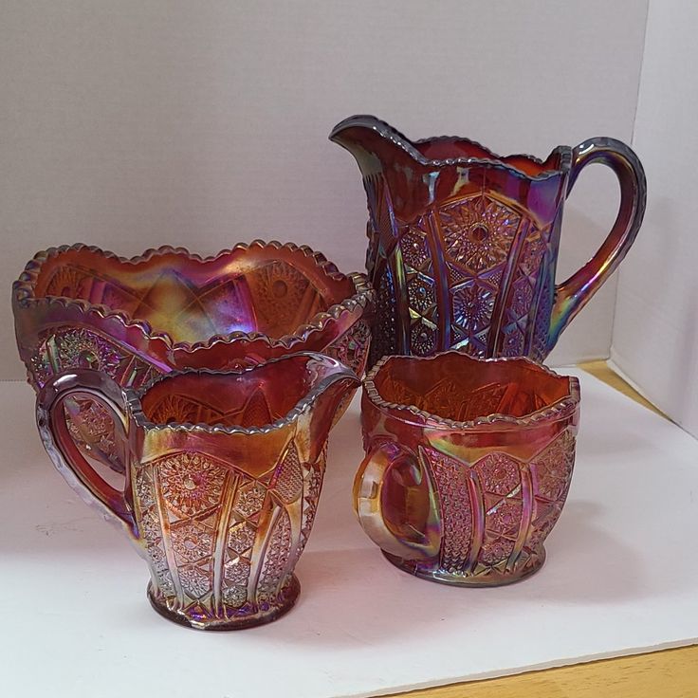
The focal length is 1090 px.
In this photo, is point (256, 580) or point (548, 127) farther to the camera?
point (548, 127)

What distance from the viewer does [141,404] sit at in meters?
0.52

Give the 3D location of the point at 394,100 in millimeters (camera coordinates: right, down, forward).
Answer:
(34, -183, 801)

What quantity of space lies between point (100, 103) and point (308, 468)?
37cm

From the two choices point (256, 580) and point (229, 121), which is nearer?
point (256, 580)

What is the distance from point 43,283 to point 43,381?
0.26 ft

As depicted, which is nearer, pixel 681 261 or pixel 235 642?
pixel 235 642

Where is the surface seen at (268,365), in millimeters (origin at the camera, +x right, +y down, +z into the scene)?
(-41, 8, 552)

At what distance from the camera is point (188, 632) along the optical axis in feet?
1.67

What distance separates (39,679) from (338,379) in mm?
185

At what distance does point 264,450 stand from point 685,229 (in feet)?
1.40

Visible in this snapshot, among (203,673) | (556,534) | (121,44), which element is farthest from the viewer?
(121,44)

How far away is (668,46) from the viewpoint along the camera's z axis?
2.64 feet

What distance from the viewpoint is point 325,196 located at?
807 mm

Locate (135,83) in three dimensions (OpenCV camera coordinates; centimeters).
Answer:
(-15, -18, 76)

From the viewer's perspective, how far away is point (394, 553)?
56 cm

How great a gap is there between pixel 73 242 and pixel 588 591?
44 centimetres

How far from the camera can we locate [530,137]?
32.8 inches

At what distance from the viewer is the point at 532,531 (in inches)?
21.5

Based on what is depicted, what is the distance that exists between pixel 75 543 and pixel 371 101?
15.4 inches

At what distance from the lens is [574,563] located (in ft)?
1.91

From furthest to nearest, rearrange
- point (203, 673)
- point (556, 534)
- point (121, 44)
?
1. point (121, 44)
2. point (556, 534)
3. point (203, 673)

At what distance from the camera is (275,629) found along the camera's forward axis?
51cm
